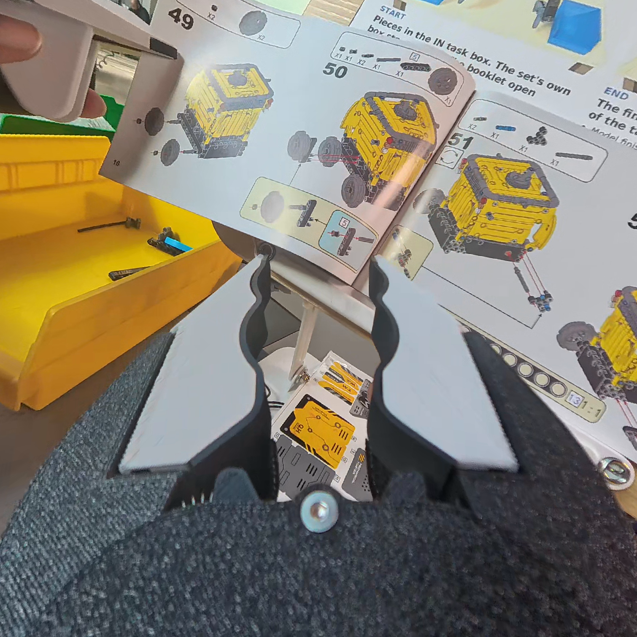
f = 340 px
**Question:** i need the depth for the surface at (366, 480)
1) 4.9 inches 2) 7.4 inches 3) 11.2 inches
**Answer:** 3

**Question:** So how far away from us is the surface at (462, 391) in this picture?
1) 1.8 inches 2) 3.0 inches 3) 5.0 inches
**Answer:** 2

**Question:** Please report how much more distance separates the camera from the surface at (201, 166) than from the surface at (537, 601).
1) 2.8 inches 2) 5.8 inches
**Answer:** 2

